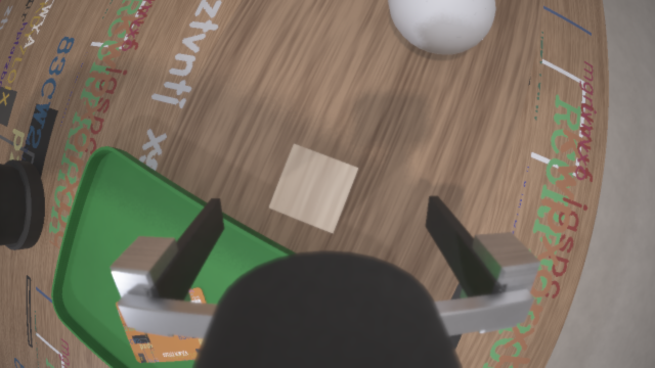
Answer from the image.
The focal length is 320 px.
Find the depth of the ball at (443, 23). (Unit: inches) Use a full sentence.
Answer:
The z-distance from the camera to the ball at (443, 23) is 5.9 in.
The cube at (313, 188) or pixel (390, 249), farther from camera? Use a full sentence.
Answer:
In terms of distance to the camera, between the cube at (313, 188) and pixel (390, 249) the larger belongs to pixel (390, 249).
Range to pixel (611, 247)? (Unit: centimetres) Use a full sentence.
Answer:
Looking through the camera, pixel (611, 247) is about 79.8 cm away.
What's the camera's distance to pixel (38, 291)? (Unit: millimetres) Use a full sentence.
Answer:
Looking through the camera, pixel (38, 291) is about 214 mm away.
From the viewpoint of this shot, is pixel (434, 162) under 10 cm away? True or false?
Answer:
False
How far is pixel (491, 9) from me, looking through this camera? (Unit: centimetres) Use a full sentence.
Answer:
In this image, the depth of pixel (491, 9) is roughly 14.7 cm.
